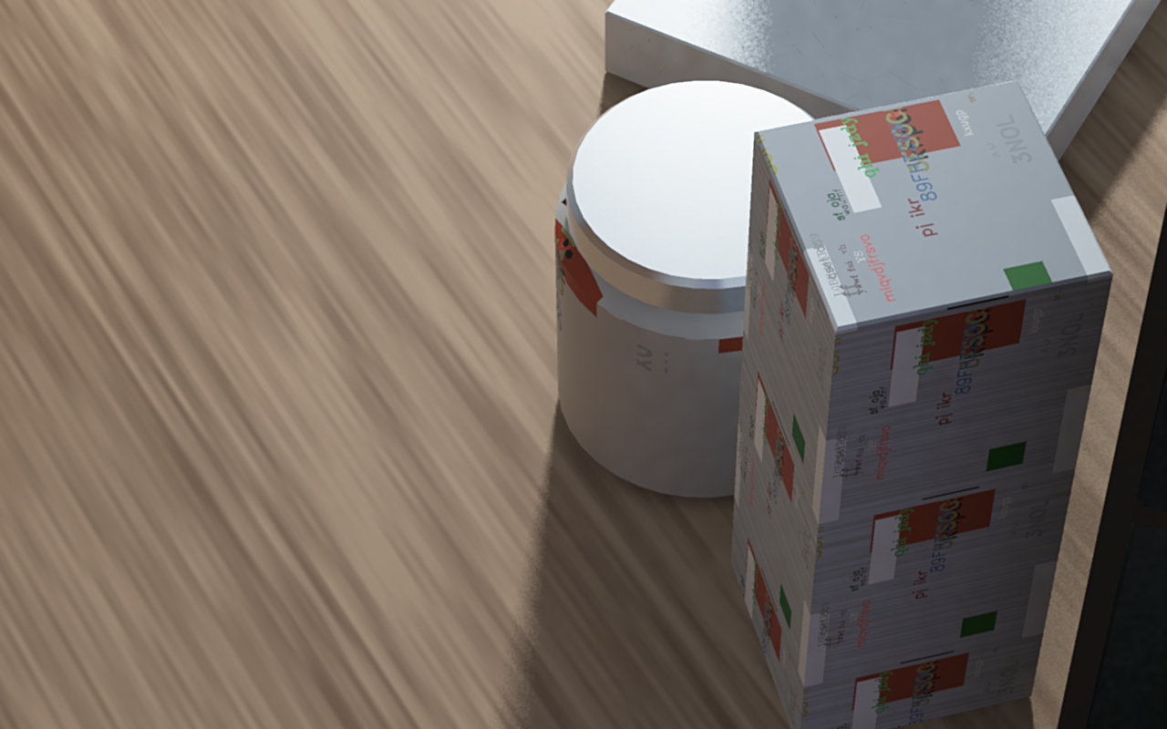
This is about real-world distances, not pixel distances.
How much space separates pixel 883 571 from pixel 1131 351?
19.1cm

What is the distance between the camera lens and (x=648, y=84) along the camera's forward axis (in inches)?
41.55

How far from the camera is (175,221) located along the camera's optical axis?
1020 millimetres

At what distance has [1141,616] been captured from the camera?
0.908 m

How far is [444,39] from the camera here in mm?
1074

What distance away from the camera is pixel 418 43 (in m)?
1.073

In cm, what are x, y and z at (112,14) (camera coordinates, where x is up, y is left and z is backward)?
(12.4, 16.6, -108.3)

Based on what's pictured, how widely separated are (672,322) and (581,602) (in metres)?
0.097

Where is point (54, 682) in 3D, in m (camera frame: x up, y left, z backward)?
(-0.094, 0.156, -0.905)

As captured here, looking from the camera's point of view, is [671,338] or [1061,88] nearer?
[671,338]

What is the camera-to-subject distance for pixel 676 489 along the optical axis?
0.937 m

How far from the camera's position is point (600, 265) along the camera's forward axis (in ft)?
2.896

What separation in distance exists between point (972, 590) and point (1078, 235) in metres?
0.129

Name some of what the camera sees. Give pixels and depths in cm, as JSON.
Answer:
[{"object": "jar", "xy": [660, 282], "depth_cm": 87.0}]

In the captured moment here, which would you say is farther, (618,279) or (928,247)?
(618,279)

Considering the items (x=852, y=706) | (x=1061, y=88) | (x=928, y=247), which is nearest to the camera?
(x=928, y=247)

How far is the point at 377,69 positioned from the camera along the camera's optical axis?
106.4 centimetres

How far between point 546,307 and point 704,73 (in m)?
0.104
